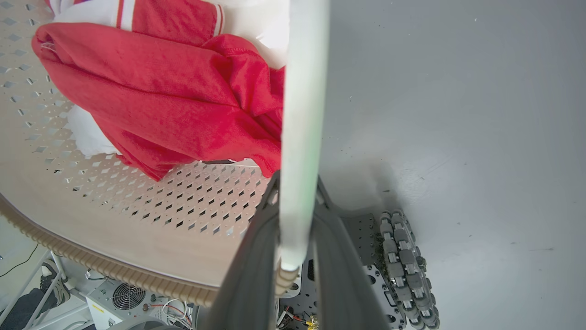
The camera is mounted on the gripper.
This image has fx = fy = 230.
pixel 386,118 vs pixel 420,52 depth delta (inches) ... 1.4
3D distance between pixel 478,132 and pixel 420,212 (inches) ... 4.8
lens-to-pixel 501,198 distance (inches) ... 10.6
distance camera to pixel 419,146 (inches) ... 10.8
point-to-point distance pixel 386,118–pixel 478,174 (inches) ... 5.1
